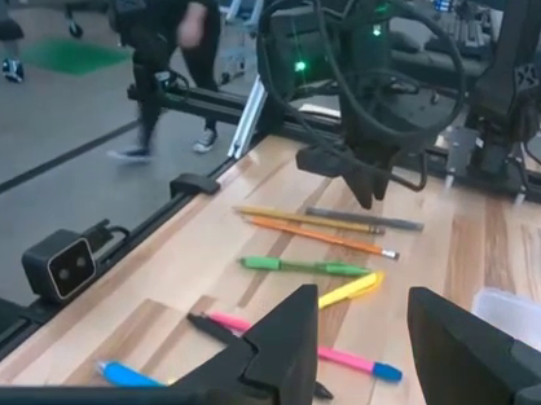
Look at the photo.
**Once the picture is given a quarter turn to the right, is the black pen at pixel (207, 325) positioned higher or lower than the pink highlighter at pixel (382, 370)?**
higher

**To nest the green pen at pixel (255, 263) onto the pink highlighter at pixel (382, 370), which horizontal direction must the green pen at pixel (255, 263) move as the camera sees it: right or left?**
right

